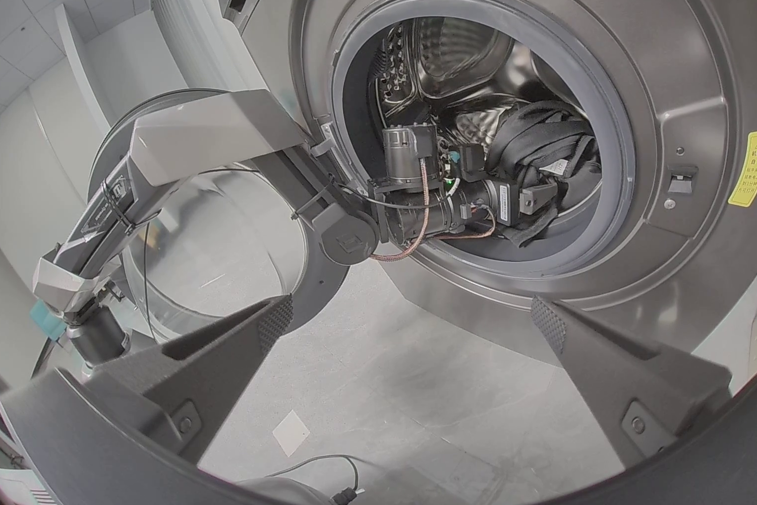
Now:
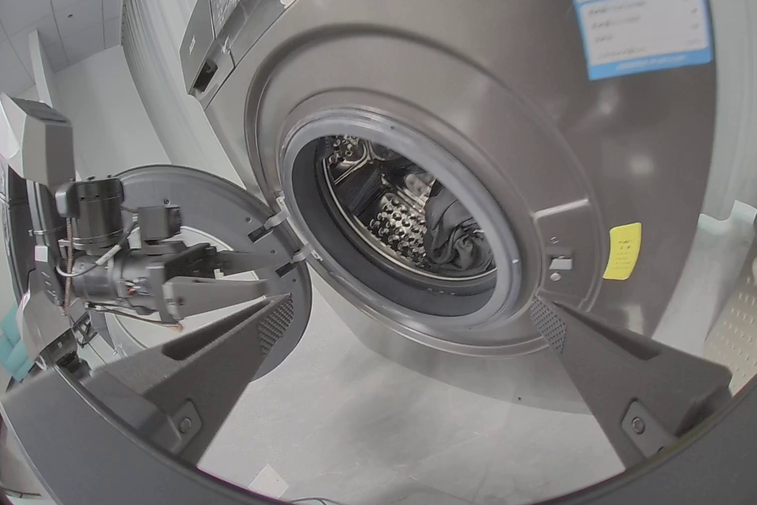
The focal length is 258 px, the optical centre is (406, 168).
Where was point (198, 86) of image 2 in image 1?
[234, 6]
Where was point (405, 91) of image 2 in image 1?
out of view
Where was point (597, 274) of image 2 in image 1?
[718, 198]
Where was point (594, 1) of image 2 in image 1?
moved
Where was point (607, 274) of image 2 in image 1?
[732, 197]
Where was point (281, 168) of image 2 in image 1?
[330, 83]
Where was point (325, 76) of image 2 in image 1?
out of view
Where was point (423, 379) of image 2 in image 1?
[463, 335]
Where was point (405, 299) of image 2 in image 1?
[462, 242]
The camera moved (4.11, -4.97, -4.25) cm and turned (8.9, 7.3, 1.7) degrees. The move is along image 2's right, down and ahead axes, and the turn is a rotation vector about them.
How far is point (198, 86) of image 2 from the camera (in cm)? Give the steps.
In image 1: (234, 6)
Lens distortion: too large to triangulate
Depth ≈ 33.4 cm
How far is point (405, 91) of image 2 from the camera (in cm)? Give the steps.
In image 1: out of view, so can't triangulate
Depth ≈ 17.6 cm
